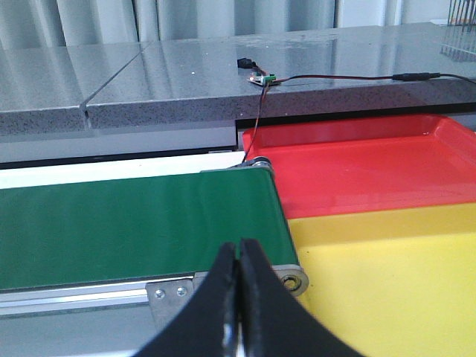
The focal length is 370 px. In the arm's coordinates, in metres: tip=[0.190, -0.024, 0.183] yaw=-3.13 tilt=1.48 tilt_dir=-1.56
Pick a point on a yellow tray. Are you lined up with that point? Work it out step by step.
Yellow tray: at (387, 275)
Spot straight below the gripper: below the picture
Offset right in the picture ≈ 0.125 m
Offset up in the picture ≈ 0.171 m
Picture right, in the arm's axes = (cos(yaw), sin(yaw)) = (cos(-3.13), sin(-3.13)) = (-1.000, -0.012)
Picture up, in the arm's axes = (-sin(yaw), cos(yaw)) = (0.012, -1.000)
Move = offset right × picture right + offset up × picture up = 0.125 × (-1.000, -0.012) + 0.171 × (0.012, -1.000) = (-0.123, -0.173) m
New position = tip + move = (0.190, -0.024) + (-0.123, -0.173) = (0.067, -0.197) m
Length of the move = √((-0.123)² + (-0.173)²) = 0.212 m
Lined up (within 0.02 m)? 0.212 ≥ 0.02, so no
